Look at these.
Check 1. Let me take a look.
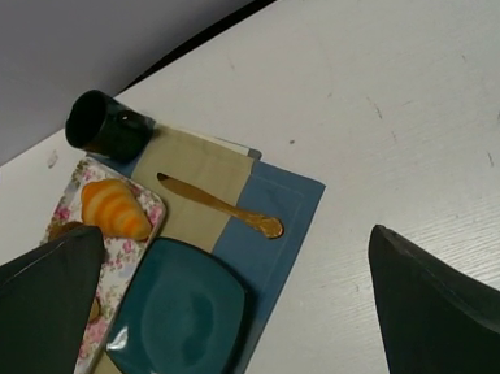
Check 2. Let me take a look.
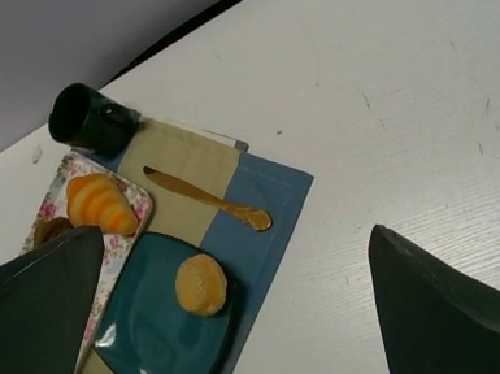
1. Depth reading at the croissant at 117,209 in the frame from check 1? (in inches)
27.6 inches
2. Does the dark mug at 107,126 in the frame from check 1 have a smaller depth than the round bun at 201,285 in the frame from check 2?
Nope
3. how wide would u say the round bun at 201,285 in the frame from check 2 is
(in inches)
2.3 inches
